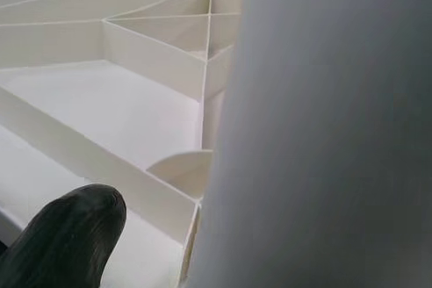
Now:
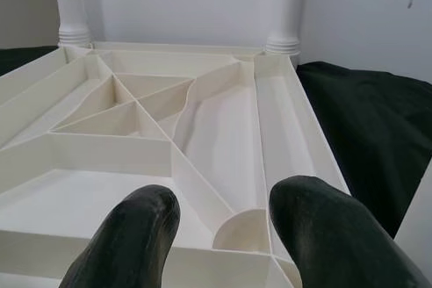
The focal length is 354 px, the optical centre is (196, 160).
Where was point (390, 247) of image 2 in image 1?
on the gripper
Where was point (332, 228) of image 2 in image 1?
on the gripper
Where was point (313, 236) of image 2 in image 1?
on the gripper
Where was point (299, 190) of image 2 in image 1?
on the gripper
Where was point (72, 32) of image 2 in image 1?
out of view
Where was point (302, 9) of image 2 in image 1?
out of view
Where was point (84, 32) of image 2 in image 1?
out of view
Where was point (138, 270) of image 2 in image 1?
on the gripper
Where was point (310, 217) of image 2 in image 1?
on the gripper
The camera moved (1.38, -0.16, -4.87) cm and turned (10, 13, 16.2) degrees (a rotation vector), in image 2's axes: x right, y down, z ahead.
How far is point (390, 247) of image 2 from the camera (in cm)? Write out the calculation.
Same point in image 1: it moves with the camera, so can't triangulate
Estimated depth ≈ 6.3 cm
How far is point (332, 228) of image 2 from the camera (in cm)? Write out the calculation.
Same point in image 1: it moves with the camera, so can't triangulate
Estimated depth ≈ 7.3 cm
